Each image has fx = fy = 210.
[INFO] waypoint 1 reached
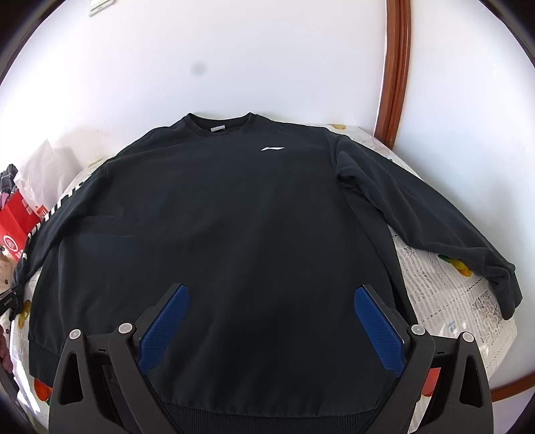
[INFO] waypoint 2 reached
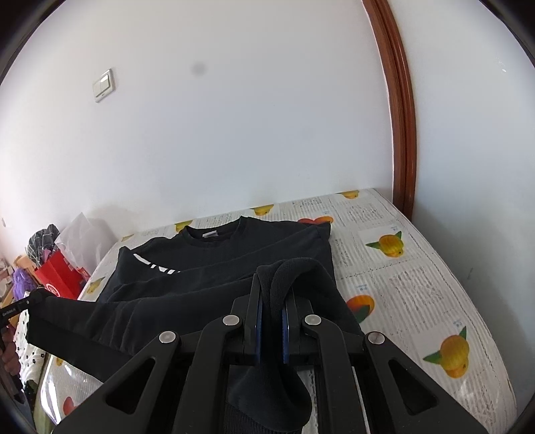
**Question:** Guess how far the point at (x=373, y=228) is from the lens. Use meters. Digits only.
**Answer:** 0.410

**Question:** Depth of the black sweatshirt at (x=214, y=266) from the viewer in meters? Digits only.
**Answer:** 0.382

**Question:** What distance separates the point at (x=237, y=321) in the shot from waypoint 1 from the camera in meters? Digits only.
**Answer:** 0.163

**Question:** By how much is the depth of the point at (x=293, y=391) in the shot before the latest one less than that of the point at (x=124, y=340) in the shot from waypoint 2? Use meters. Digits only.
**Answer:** 0.098

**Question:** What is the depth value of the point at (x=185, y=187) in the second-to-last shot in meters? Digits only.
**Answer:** 0.310

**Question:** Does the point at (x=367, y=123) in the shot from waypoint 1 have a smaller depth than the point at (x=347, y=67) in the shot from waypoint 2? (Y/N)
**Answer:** N

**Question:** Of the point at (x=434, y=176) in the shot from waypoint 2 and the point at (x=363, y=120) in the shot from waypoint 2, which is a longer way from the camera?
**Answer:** point at (x=363, y=120) in the shot from waypoint 2

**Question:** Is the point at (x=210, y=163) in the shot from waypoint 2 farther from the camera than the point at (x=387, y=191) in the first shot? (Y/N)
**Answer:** Y

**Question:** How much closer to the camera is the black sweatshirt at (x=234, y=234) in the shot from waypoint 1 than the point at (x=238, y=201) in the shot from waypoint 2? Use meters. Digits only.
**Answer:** 0.360

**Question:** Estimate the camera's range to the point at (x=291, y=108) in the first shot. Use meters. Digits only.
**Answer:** 0.524

